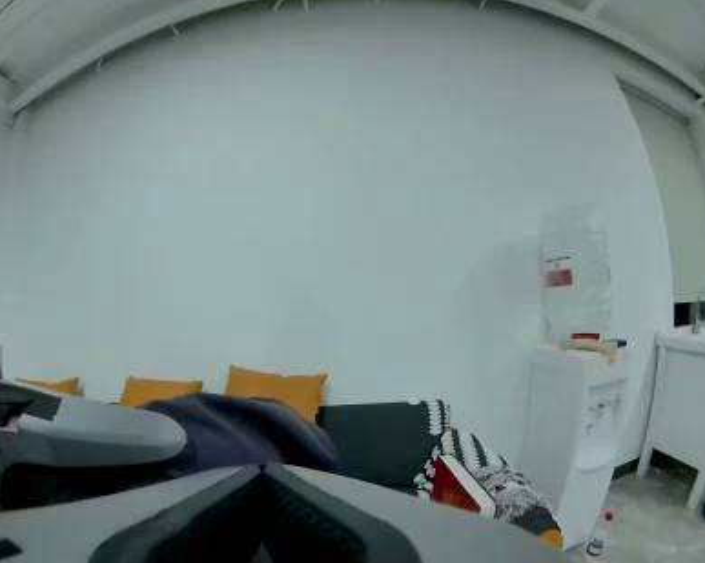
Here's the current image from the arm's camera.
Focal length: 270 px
<question>From where this photo was taken, how far away is the surface at (x=164, y=394)? In metres, please.</question>
<answer>approximately 0.875 m</answer>
<question>From where this photo was taken, how far away is the surface at (x=55, y=299)? In metres, please.</question>
<answer>approximately 0.935 m</answer>
<question>From where this photo was taken, how far away is the surface at (x=337, y=208)? In metres, please.</question>
<answer>approximately 1.164 m</answer>
<question>From where this photo was taken, how far away is the surface at (x=427, y=372)? In metres, please.</question>
<answer>approximately 1.123 m</answer>
<question>From where this photo was taken, how far away is the surface at (x=445, y=416)? In metres, please.</question>
<answer>approximately 1.047 m</answer>
<question>From where this photo was taken, how far away is the surface at (x=177, y=179)? In metres, please.</question>
<answer>approximately 1.106 m</answer>
